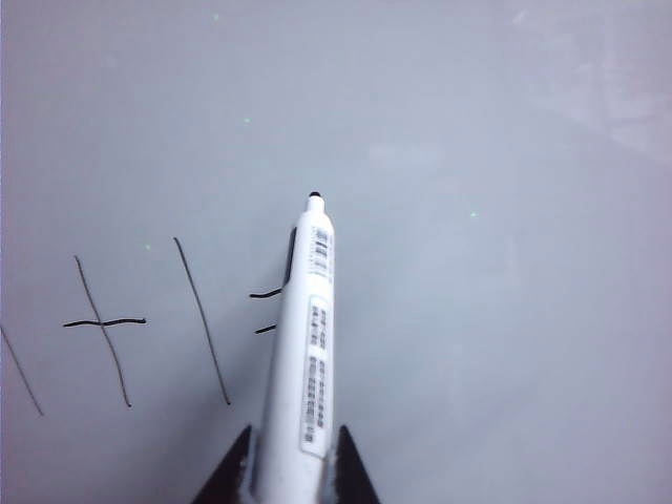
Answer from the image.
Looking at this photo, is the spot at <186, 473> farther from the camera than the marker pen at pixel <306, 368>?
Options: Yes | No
Yes
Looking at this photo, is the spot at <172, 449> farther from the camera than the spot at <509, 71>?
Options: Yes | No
Yes
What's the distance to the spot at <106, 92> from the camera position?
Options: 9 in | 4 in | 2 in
9 in
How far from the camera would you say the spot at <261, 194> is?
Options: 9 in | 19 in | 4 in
9 in
